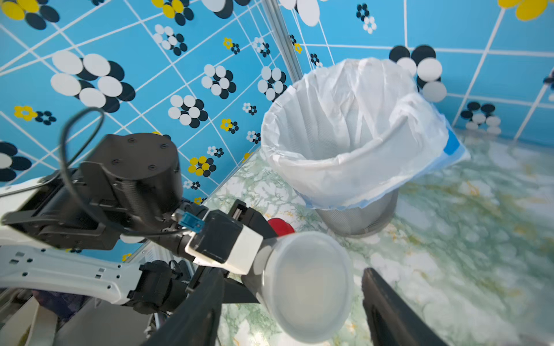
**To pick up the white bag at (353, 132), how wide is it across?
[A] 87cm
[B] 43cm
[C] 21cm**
C

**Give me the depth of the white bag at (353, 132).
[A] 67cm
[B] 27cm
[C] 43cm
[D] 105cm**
C

